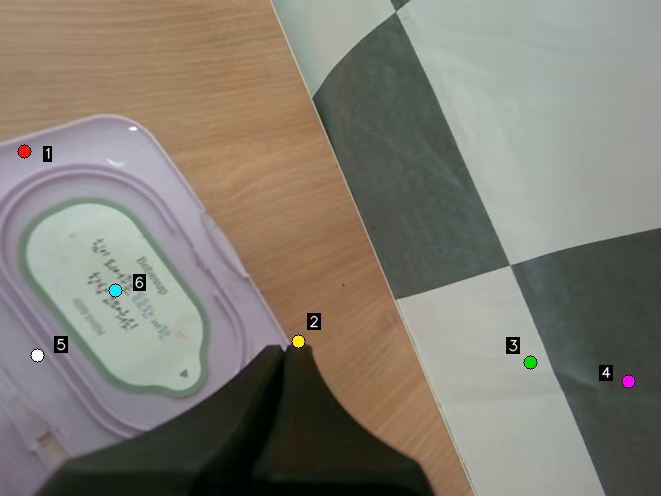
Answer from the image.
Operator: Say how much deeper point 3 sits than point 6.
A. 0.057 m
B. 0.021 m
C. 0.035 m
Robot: A. 0.057 m
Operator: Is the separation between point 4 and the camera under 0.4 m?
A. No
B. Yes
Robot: B. Yes
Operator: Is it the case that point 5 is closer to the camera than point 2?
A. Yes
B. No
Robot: A. Yes
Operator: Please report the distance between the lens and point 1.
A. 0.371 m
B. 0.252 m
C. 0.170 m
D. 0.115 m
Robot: C. 0.170 m
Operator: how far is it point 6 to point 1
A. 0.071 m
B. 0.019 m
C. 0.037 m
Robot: A. 0.071 m
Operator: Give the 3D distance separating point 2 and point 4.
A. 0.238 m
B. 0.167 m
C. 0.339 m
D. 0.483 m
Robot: B. 0.167 m
